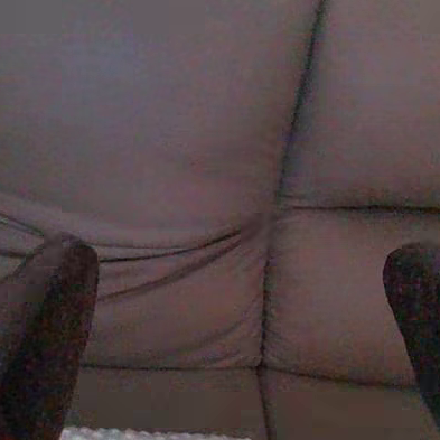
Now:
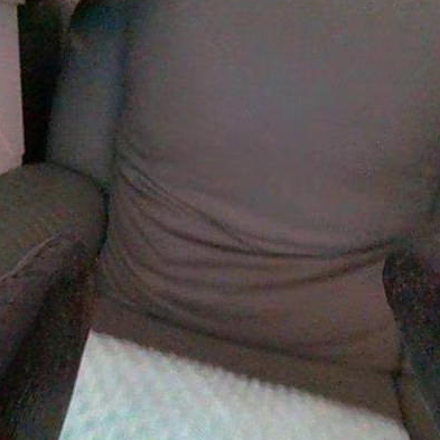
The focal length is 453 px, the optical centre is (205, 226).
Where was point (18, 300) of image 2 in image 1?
on the gripper
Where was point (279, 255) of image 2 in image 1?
[120, 261]
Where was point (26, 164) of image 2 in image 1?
out of view
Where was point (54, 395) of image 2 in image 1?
on the gripper
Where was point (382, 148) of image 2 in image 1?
[220, 131]
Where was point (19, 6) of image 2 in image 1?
out of view
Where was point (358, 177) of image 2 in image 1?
[198, 165]
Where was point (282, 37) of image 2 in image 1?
[92, 2]
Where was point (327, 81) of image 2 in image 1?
[151, 55]
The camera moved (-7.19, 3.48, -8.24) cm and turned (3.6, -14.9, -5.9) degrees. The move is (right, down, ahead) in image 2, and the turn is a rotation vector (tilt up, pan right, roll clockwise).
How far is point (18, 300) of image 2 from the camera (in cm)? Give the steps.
In image 1: it moves with the camera, so can't triangulate
Depth ≈ 6.9 cm
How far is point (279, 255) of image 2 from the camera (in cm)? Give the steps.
In image 1: (120, 261)
Lens distortion: small
With the camera's turn undone = (120, 261) rotated by (-3.6, 14.9, 5.9) degrees = (234, 286)
Shift in x = 234 - 279 = -45 px
Pixels from centre = 234 - 205 = 29 px
Depth = (focal length · move right - pixels from centre · move ahead) / shift = (453 · (-7.19) - 29 · (-8.24)) / (-45) = (-3257.07 - (-238.96)) / (-45) = -3018.11 / (-45) = 67.1 cm
